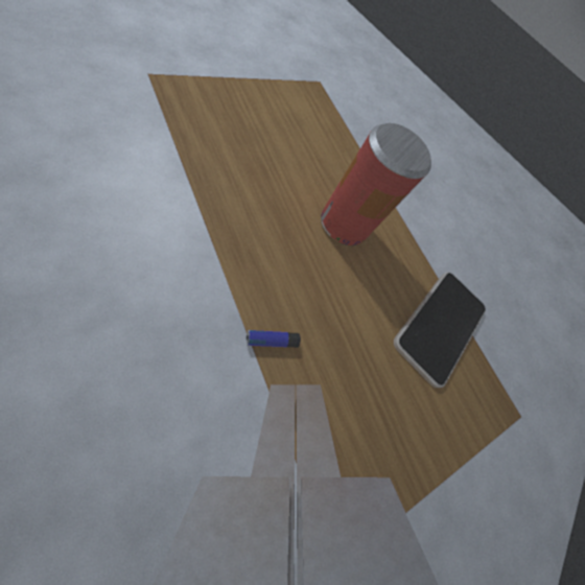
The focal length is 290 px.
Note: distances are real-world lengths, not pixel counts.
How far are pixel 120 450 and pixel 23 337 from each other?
0.380 ft

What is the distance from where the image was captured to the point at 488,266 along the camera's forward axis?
0.421 meters

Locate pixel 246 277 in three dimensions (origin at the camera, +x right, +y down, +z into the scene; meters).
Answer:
(-0.048, -0.016, 0.297)

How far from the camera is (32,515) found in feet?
0.610

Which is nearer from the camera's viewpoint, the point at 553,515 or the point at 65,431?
the point at 65,431

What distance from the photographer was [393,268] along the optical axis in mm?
363

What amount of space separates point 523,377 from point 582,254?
32.9 centimetres

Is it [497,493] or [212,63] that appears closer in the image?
[497,493]

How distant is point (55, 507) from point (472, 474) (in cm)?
35.6

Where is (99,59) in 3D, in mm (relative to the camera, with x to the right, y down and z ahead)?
(-239, -289, 353)

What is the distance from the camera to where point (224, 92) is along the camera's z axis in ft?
1.300

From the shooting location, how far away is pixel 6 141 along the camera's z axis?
277 mm

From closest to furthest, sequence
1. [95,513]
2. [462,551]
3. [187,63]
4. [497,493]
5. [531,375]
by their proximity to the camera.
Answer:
[95,513] < [462,551] < [497,493] < [531,375] < [187,63]

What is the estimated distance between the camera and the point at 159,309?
259mm

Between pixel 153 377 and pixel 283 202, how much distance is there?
0.239 meters

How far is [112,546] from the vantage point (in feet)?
0.628

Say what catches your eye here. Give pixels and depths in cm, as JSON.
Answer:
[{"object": "battery", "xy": [273, 338], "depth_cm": 26.5}, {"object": "phone", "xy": [440, 329], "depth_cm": 33.7}, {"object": "can", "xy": [375, 183], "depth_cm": 26.4}]

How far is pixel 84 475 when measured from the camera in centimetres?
20.1
